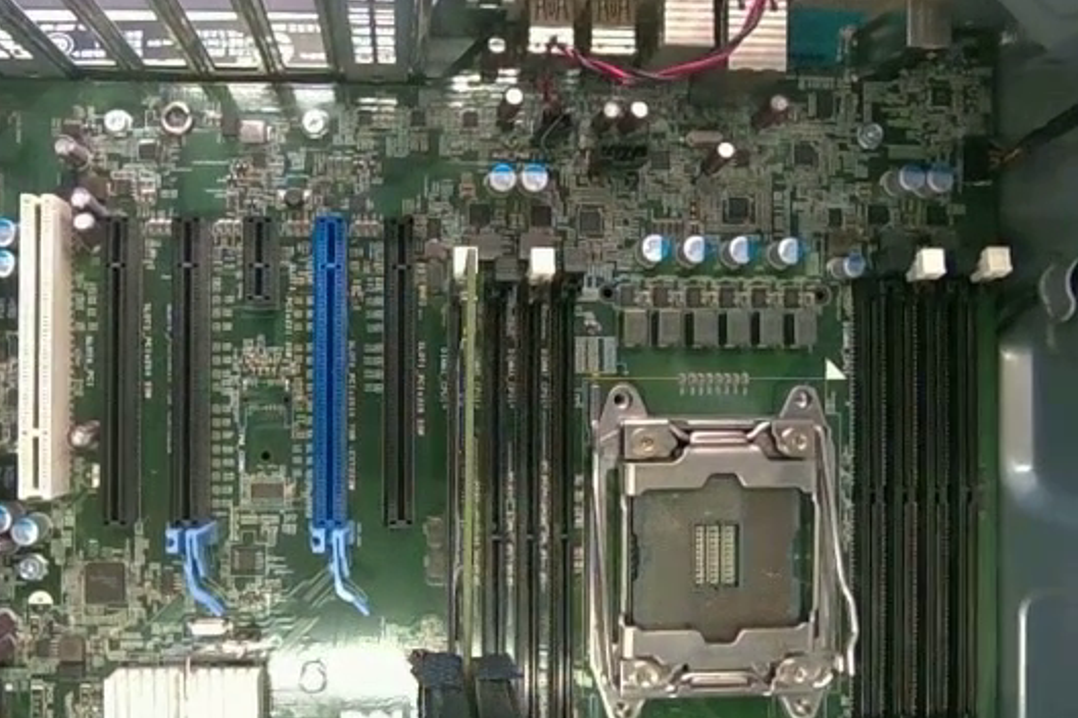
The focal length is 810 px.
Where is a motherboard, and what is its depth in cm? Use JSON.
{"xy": [546, 370], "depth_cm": 24.4}
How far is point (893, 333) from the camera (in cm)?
24.6
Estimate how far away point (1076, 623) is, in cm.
22.5
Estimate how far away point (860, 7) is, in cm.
23.2
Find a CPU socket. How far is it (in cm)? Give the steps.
Position in the image: (719, 594)
Edge pixels: (715, 419), (724, 695)
Apparent span = sqrt((724 - 715)**2 + (695 - 419)**2) = 276 px
Actual span ~ 8.3 cm
Distance = focal length * actual span / apparent span = 810 * 8.3 / 276 = 24.4 cm
